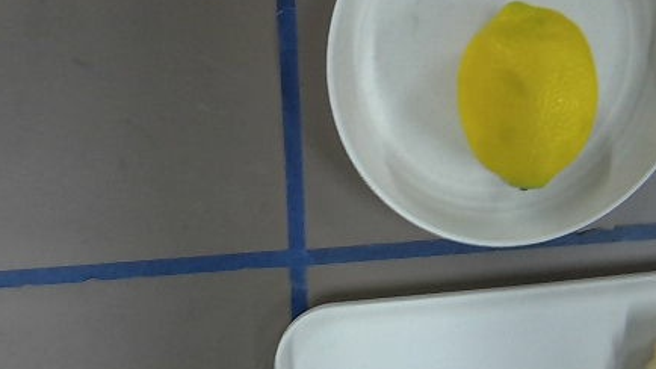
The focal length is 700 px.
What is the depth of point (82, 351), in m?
0.40
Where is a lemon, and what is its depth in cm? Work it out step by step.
Pixel: (526, 73)
Edge pixels: (472, 149), (584, 37)
Apparent size = √((584 - 472)² + (149 - 37)²) = 158 px
Physical size ≈ 7.2 cm
Distance = focal length × physical size / apparent size = 700 × 7.2 / 158 = 31.9 cm
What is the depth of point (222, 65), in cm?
37.1
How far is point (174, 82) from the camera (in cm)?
37.1
